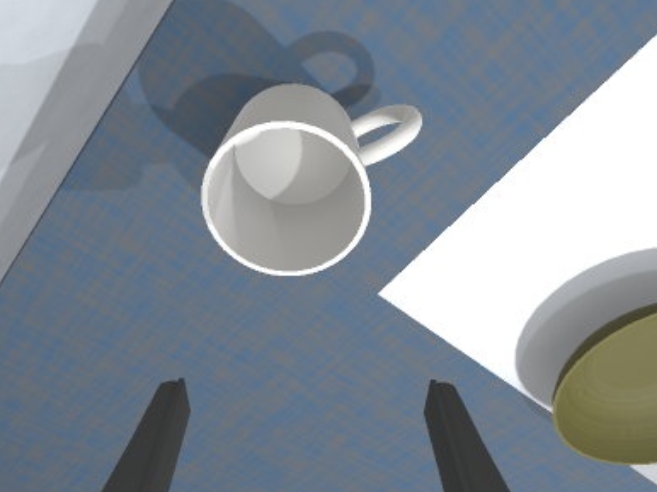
> Give the depth of the mug at pixel (297, 179) relative to the camera. Measure in inches. Roughly is fine.
12in
> What's the range from the camera to point (324, 184) in inches? Roughly is fine.
12in
> Between point (310, 171) and point (516, 344), which is at greater depth?
point (516, 344)
> How far is it from point (310, 171) over to point (63, 21) in inches? Roughly is fine.
7in
> how far away is point (630, 133) from the camera in this shot
Measure in inches. Roughly is fine.
12in
